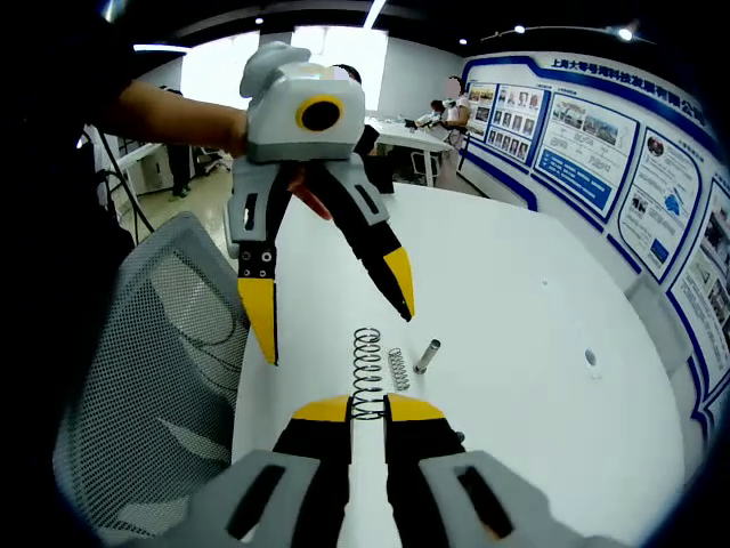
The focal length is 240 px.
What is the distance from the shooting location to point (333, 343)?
29.2cm

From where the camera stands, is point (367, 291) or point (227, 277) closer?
point (227, 277)

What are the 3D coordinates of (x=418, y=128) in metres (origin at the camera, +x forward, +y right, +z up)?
(2.597, 0.629, 1.986)

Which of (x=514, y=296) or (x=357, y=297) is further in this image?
(x=514, y=296)

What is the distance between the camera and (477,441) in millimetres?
212

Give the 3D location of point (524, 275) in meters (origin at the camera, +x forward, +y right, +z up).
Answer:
(0.470, 0.355, 0.016)

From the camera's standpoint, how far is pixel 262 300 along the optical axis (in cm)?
12.5

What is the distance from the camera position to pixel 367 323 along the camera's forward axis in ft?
1.057

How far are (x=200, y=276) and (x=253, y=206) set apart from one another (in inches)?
7.23

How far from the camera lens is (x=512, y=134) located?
2.305 m

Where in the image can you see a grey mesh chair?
(149, 377)

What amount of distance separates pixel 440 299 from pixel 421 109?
4.621 meters

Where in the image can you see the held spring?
(365,372)

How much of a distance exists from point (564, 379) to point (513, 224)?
0.570 metres

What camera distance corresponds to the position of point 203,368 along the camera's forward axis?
227mm

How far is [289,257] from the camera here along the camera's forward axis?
40.3cm

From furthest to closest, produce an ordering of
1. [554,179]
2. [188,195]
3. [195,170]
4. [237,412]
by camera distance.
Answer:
[195,170]
[188,195]
[554,179]
[237,412]

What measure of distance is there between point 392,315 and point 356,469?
21.2 centimetres

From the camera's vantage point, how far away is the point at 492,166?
2.871m
